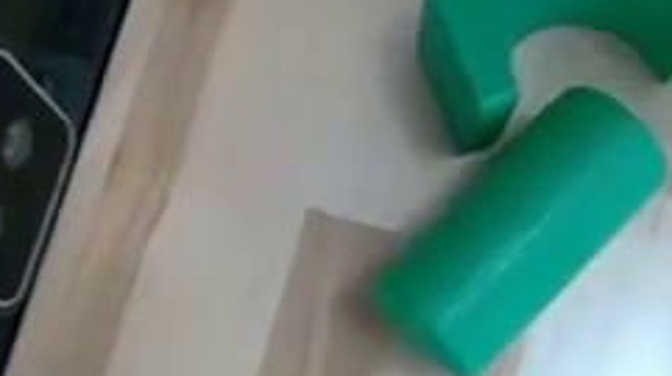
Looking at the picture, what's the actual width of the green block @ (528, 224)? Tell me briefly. Probably around 1.1 inches.
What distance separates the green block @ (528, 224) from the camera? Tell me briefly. About 7.0 inches from the camera.
